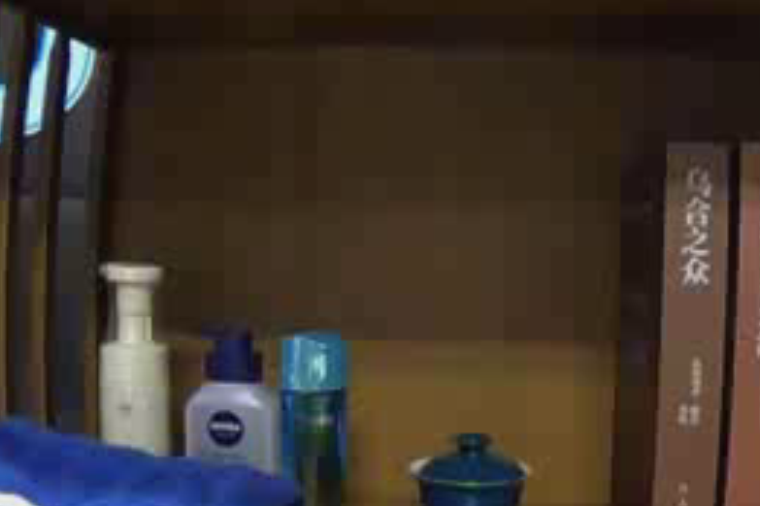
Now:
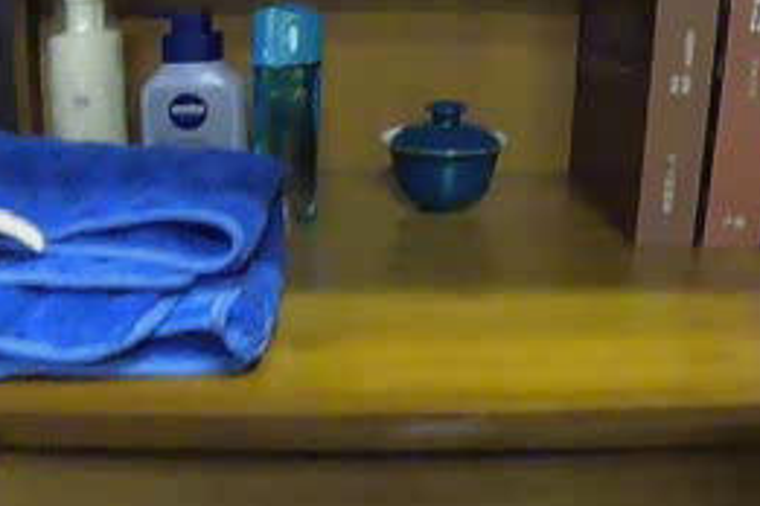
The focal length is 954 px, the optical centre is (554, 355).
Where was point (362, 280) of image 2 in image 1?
out of view
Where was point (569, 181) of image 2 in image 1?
out of view
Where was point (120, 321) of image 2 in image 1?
out of view
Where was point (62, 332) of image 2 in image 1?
out of view
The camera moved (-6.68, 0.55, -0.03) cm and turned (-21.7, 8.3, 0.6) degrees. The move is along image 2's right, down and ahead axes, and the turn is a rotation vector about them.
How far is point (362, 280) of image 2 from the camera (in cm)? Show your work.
In image 1: out of view, so can't triangulate
Depth ≈ 45.2 cm
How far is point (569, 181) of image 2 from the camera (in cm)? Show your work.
In image 1: out of view, so can't triangulate
Depth ≈ 64.9 cm
